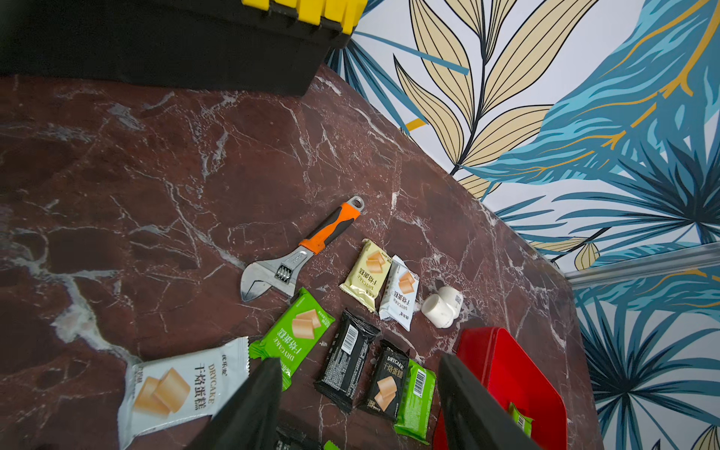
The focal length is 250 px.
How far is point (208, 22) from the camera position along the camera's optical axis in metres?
0.231

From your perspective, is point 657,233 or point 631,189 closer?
point 631,189

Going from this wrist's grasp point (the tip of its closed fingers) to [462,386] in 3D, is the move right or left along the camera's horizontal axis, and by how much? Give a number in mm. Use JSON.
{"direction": "right", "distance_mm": 31}

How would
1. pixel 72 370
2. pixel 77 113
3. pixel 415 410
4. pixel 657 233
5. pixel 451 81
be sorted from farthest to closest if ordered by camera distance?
pixel 657 233 > pixel 451 81 > pixel 415 410 > pixel 77 113 > pixel 72 370

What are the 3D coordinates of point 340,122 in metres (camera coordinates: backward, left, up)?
(-0.421, 0.031, 0.159)

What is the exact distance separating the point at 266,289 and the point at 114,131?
0.667ft

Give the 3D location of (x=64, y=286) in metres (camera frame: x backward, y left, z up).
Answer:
(-0.191, 0.224, -0.045)

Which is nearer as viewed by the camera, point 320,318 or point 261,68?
point 320,318

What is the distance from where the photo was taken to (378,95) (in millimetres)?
495

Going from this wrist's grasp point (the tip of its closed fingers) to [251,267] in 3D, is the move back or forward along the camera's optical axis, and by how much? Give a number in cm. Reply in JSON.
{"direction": "forward", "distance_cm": 16.0}

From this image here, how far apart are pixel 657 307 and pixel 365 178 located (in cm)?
78.4

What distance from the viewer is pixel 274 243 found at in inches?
11.45

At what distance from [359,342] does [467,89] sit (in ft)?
1.419

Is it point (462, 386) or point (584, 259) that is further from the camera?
point (584, 259)

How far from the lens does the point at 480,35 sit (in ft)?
1.269

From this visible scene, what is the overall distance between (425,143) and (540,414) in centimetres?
50.3

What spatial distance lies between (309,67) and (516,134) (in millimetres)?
404

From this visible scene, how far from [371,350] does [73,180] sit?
0.331 meters

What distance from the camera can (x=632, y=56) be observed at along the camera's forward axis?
0.364 meters

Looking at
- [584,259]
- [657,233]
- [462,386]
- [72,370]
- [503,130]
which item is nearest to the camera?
[462,386]

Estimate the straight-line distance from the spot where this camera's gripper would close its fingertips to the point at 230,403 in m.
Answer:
0.044

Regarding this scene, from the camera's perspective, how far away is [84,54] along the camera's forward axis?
0.219m

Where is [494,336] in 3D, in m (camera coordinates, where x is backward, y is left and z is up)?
(-0.364, -0.196, -0.153)

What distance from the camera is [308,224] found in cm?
32.3

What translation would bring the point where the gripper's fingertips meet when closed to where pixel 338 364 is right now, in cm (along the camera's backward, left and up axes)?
(-17.4, 2.2, -9.0)

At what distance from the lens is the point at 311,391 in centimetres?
26.0

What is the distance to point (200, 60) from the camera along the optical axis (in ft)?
0.867
